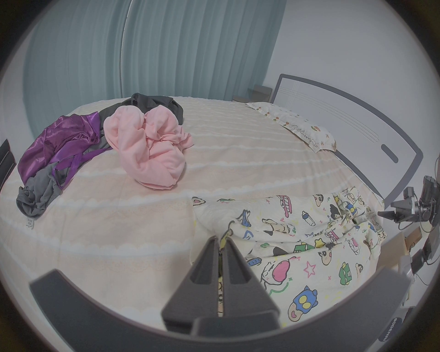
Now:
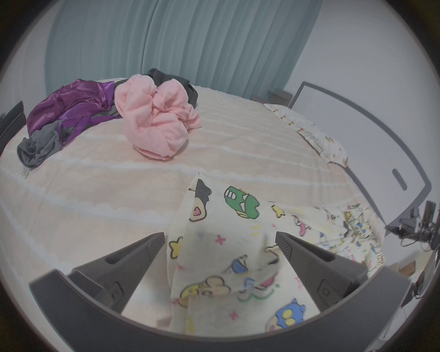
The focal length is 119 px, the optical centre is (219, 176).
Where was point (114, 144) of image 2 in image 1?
[114, 179]
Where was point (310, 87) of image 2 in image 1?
[289, 78]
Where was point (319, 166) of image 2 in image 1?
[309, 158]
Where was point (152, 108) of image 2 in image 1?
[146, 140]
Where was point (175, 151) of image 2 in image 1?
[178, 178]
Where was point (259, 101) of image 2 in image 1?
[241, 100]
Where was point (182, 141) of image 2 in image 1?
[181, 167]
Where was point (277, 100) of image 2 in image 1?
[258, 97]
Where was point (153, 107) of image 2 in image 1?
[147, 139]
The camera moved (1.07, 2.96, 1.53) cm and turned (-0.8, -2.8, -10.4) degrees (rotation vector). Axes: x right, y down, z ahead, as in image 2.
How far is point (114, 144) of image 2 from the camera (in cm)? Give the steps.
Same point in image 1: (114, 179)
Lens distortion: too large to triangulate
Depth by eye ≈ 17.2 cm
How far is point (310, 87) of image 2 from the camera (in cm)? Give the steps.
Same point in image 1: (289, 78)
Lens distortion: too large to triangulate
Depth by eye ≈ 82.2 cm
